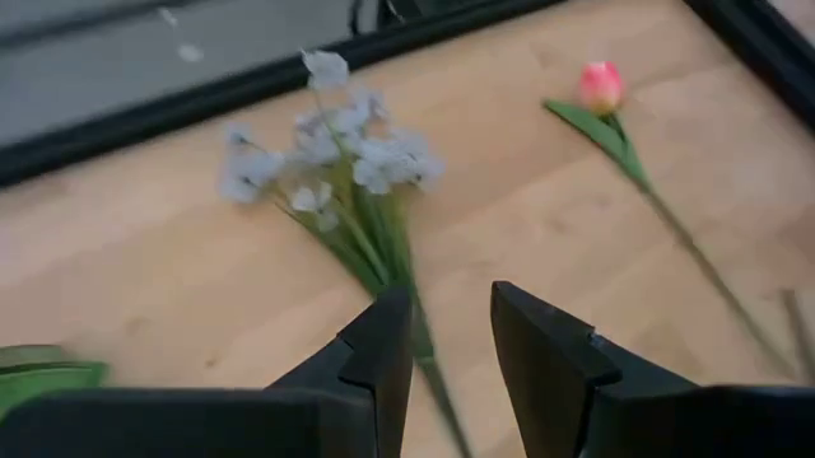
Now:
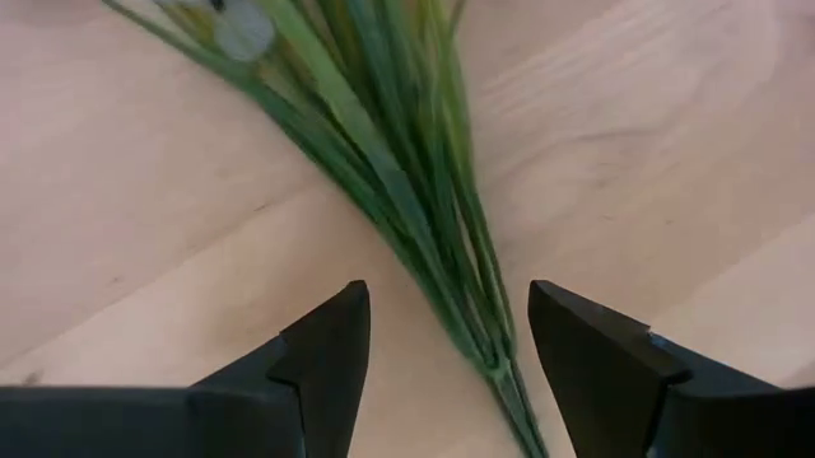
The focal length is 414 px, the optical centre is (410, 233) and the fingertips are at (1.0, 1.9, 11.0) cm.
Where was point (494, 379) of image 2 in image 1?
[426, 370]
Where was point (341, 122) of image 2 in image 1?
[366, 253]
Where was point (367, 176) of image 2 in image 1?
[371, 277]
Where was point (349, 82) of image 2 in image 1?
[365, 240]
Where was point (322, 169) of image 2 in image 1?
[353, 275]
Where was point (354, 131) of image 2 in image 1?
[367, 258]
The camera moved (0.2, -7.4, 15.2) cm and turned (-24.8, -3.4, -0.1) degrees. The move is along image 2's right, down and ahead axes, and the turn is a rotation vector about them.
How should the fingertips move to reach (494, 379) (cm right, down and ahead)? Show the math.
Same point in image 1: (426, 370)
Lens distortion: small
With the camera's turn undone = (426, 370) rotated by (24.8, 3.4, 0.1) degrees = (450, 186)
Disparity in y = 186 - 379 = -193 px
Pixels from centre = 186 - 233 = -47 px
Depth = (focal length × move down - pixels from centre × move ahead) / disparity = (414 × (-7.4) - (-47) × 15.2) / (-193) = (-3063.6 - (-714.4)) / (-193) = -2349.2 / (-193) = 12.2 cm
Right of the camera = (x - centre x) × depth / focal length = (494 - 410) × 12.2 / 414 = 2.5 cm
Down from the camera = (y - centre y) × depth / focal length = (379 - 233) × 12.2 / 414 = 4.3 cm
Offset = (right, down, depth) - fingertips = (2.5, 4.3, 12.2) - (1.0, 1.9, 11.0) = (1.5, 2.4, 1.2) cm
Would the fingertips close on that exact spot? no
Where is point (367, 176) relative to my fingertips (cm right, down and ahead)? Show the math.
Same point in image 1: (371, 277)
Lens distortion: small
With the camera's turn undone = (371, 277) rotated by (24.8, 3.4, 0.1) degrees = (395, 93)
Disparity in y = 93 - 176 = -83 px
Pixels from centre = 93 - 233 = -140 px
Depth = (focal length × move down - pixels from centre × move ahead) / disparity = (414 × (-7.4) - (-140) × 15.2) / (-83) = (-3063.6 - (-2128)) / (-83) = -935.6 / (-83) = 11.3 cm
Right of the camera = (x - centre x) × depth / focal length = (367 - 410) × 11.3 / 414 = -1.2 cm
Down from the camera = (y - centre y) × depth / focal length = (176 - 233) × 11.3 / 414 = -1.6 cm
Offset = (right, down, depth) - fingertips = (-1.2, -1.6, 11.3) - (1.0, 1.9, 11.0) = (-2.2, -3.5, 0.3) cm
Would the fingertips close on that exact spot? no
